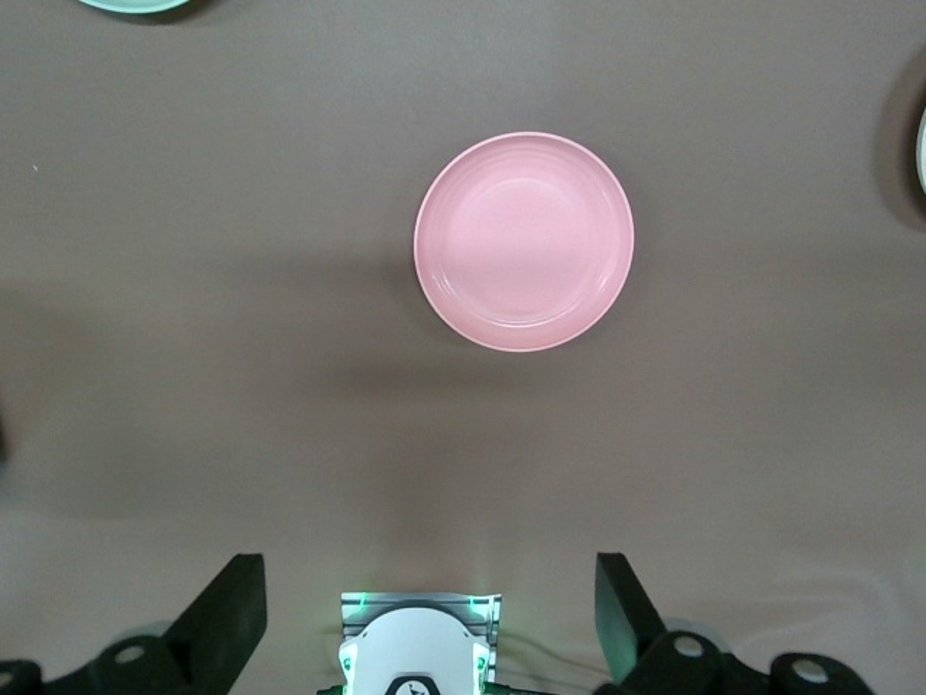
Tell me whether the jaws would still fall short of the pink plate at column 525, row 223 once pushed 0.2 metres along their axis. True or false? true
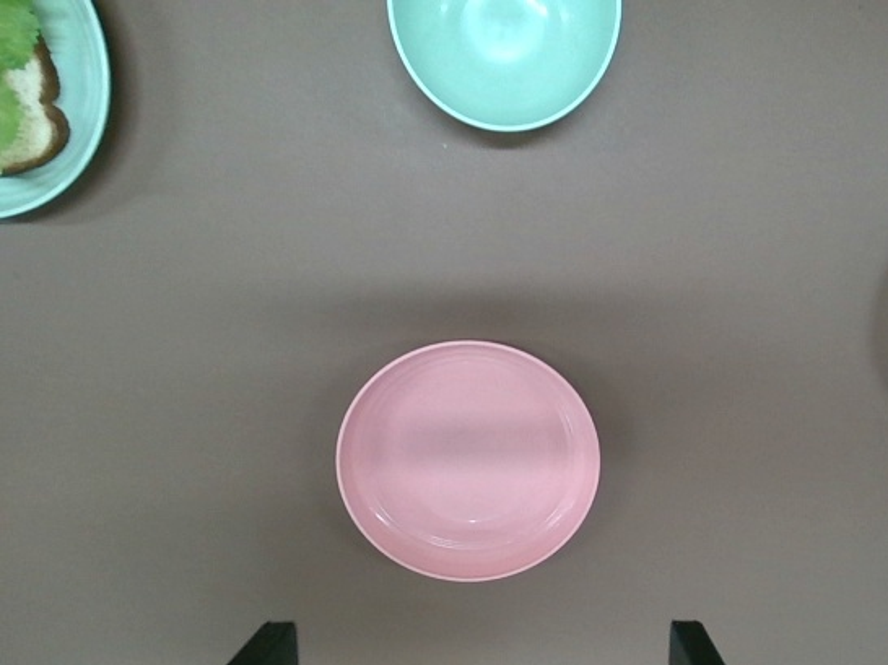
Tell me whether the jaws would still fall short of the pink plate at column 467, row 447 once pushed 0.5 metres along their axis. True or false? false
